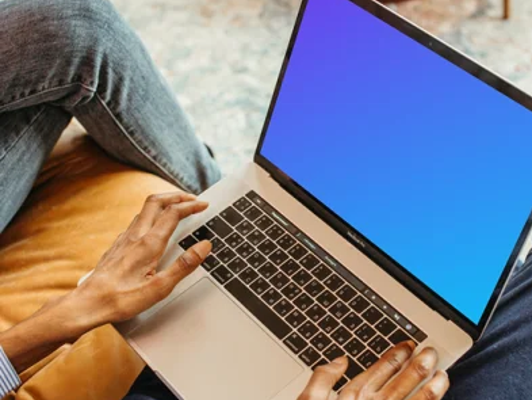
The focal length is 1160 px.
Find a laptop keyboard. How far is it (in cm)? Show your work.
Location: (298, 289)
Edge pixels: (209, 221), (385, 351)
Apparent span = √((385 − 209)² + (351 − 221)²) = 219 px
Actual span ≈ 24.8 cm
Depth = focal length × actual span ÷ apparent span = 1160 × 24.8 ÷ 219 = 131.4 cm
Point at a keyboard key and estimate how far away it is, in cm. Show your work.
Location: (259, 308)
Edge pixels: (228, 282), (286, 335)
Apparent span = √((286 − 228)² + (335 − 282)²) = 79 px
Actual span ≈ 8.8 cm
Depth = focal length × actual span ÷ apparent span = 1160 × 8.8 ÷ 79 = 129.2 cm
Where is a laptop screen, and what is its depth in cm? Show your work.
Location: (409, 148)
Edge pixels: (298, 40), (512, 251)
Apparent span = √((512 − 298)² + (251 − 40)²) = 301 px
Actual span ≈ 32.7 cm
Depth = focal length × actual span ÷ apparent span = 1160 × 32.7 ÷ 301 = 126.0 cm
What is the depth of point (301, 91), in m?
1.34
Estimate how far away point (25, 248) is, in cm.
146.3
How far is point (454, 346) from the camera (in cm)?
125.0
